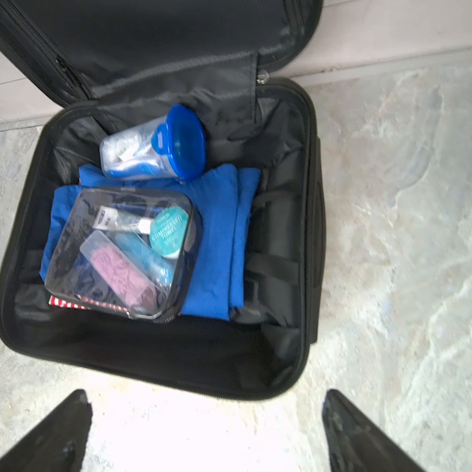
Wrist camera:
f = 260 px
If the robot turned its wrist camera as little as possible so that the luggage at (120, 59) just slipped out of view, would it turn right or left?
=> right
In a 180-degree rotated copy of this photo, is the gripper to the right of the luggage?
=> no
